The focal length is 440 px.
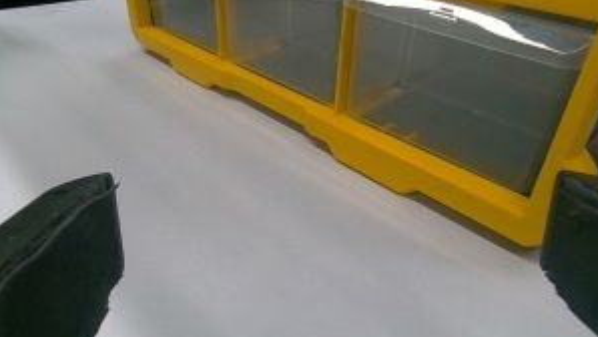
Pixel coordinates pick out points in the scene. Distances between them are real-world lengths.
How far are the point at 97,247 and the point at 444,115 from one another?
0.604 ft

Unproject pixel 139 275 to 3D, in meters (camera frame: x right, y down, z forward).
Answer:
(-0.070, 0.047, 0.189)

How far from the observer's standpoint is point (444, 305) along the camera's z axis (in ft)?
0.604

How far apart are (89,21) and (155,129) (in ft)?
0.932

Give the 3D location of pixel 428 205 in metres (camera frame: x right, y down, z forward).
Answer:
(0.071, 0.020, 0.239)

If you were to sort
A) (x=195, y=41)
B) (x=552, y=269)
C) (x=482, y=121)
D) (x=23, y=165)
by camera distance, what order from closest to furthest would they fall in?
(x=552, y=269) < (x=482, y=121) < (x=23, y=165) < (x=195, y=41)

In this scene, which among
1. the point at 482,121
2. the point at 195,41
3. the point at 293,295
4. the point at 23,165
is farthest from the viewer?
the point at 195,41

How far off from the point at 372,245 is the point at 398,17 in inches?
4.29

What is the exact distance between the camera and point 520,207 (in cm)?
20.3

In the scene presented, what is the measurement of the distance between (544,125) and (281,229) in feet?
0.419

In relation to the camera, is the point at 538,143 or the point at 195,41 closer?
the point at 538,143

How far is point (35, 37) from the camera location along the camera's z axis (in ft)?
1.438

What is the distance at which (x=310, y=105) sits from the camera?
281 mm

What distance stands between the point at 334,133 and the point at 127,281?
0.142 metres

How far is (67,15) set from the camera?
509mm

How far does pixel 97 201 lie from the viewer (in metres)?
0.084

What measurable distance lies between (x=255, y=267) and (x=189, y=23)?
0.801 feet

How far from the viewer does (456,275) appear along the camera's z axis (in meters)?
0.198

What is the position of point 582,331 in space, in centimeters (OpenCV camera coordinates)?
(11.4, 6.5, 17.6)

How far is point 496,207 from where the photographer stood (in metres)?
0.206

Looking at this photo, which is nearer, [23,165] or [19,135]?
[23,165]

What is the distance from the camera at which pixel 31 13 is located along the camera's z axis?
0.507 m

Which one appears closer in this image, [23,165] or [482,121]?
[482,121]
